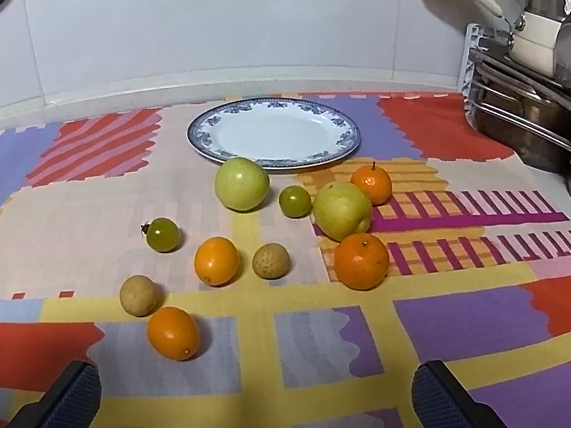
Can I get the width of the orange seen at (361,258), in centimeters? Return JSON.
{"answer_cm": 4.0}
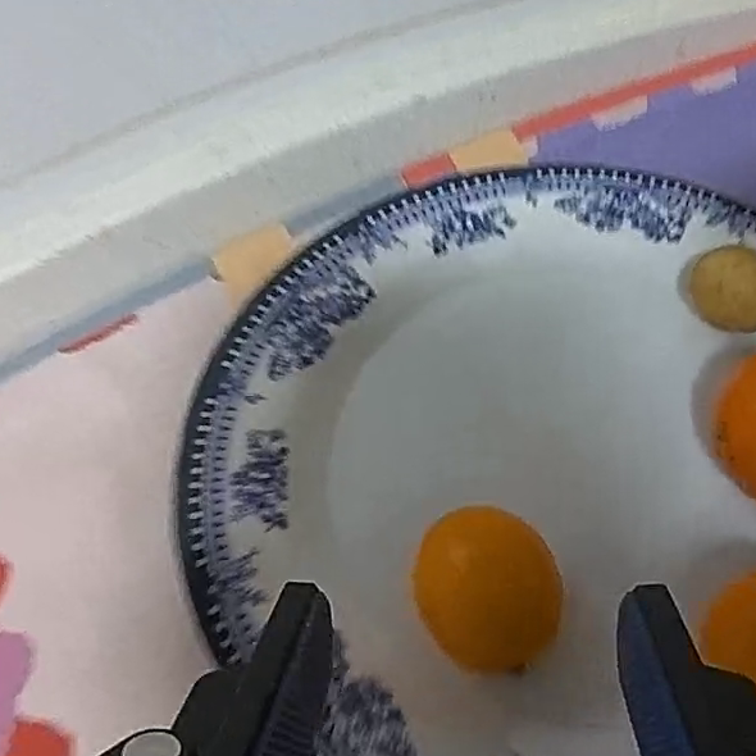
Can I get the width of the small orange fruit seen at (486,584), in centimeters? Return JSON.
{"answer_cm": 3.2}
